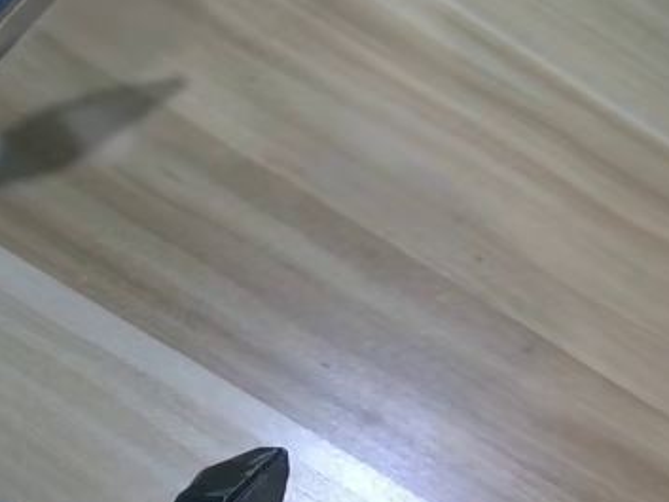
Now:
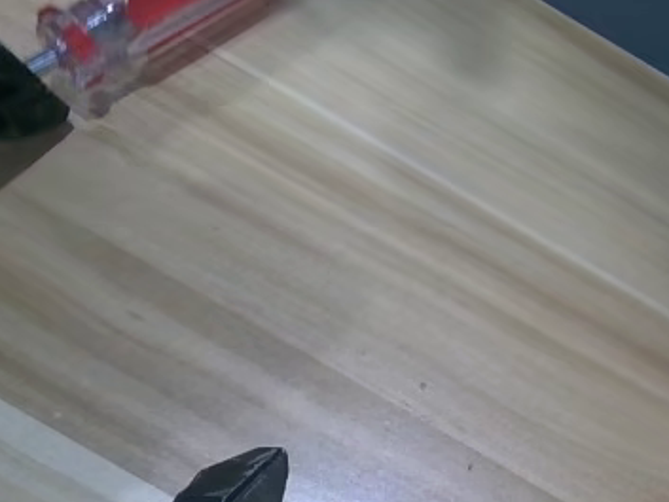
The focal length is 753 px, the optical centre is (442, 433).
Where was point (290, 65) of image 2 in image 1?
out of view
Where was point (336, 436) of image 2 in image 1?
[385, 312]
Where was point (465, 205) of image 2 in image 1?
[528, 65]
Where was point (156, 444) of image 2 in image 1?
[189, 312]
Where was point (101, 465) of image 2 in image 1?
[131, 333]
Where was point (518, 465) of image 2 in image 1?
[581, 349]
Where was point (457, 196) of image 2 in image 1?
[520, 55]
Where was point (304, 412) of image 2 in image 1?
[350, 284]
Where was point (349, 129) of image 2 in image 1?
out of view
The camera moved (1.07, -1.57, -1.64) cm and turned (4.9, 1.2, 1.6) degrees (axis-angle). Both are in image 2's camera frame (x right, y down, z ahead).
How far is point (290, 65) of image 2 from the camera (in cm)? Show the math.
Same point in image 1: out of view, so can't triangulate
Depth ≈ 26.4 cm
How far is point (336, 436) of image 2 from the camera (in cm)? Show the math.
Same point in image 1: (385, 312)
Lens distortion: small
With the camera's turn undone = (385, 312) rotated by (-4.9, -1.2, -1.6) degrees = (367, 379)
Disparity in y = 379 - 436 = -57 px
Pixels from centre = 379 - 433 = -54 px
Depth = (focal length · move down - pixels from centre · move ahead) / disparity = (753 · (-1.57) - (-54) · (-1.64)) / (-57) = (-1182.21 - 88.56) / (-57) = -1270.77 / (-57) = 22.3 cm
